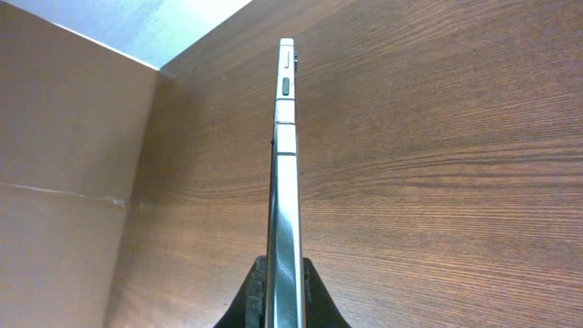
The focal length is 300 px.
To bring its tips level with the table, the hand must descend 22.0 centimeters.
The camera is 29.4 centimeters above the table.
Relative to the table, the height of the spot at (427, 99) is 0.0 centimeters.
